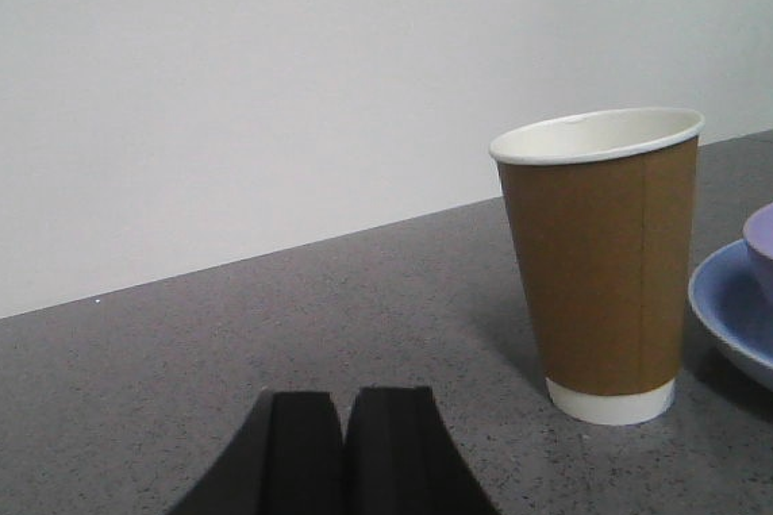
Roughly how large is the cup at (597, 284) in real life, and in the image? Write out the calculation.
Actual span: about 14.9 cm
Edges: (597, 112), (597, 422)
Span in pixels = 422 - 112 = 310 px
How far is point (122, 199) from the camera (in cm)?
63.9
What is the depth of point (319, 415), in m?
0.107
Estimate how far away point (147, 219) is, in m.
0.650
